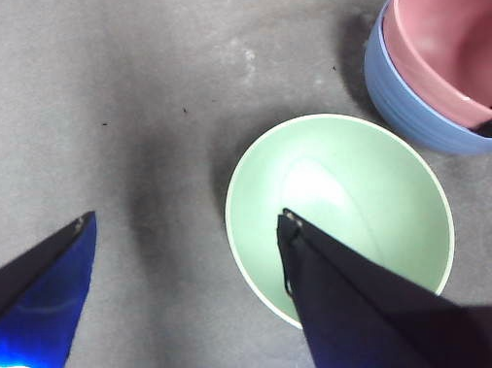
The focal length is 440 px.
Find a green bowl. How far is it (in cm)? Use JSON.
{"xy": [337, 169], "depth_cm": 35.5}
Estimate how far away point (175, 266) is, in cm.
35.9
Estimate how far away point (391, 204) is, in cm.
32.6
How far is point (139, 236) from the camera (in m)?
0.37
